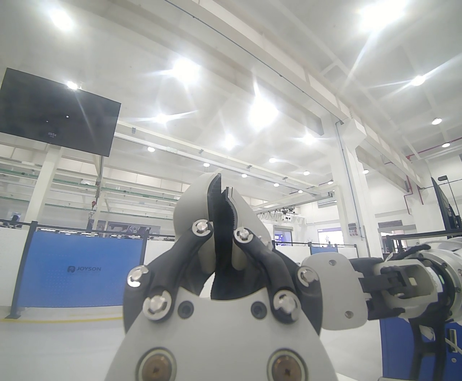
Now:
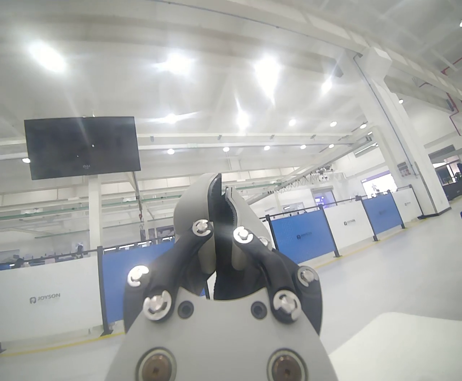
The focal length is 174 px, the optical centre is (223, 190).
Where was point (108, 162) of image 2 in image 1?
[77, 137]
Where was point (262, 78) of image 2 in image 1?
[255, 113]
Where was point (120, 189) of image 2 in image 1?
[81, 169]
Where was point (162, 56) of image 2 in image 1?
[173, 60]
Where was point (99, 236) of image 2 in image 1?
[37, 211]
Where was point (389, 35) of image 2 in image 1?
[371, 113]
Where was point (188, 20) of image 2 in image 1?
[205, 39]
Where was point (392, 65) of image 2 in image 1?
[366, 139]
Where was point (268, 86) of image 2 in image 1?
[259, 122]
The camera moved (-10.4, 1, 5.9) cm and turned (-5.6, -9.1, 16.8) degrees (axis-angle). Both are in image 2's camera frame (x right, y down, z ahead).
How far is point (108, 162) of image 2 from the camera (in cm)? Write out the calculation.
Same point in image 1: (77, 137)
Lens distortion: too large to triangulate
Depth ≈ 241.4 cm
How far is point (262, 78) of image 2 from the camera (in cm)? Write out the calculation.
Same point in image 1: (255, 113)
Lens distortion: small
Corrected for the turn = (255, 113) rotated by (5.6, 9.1, -16.8) degrees = (258, 78)
Disparity in x = 258 - 262 = -4 px, too small to triangulate
Depth ≈ 459.0 cm
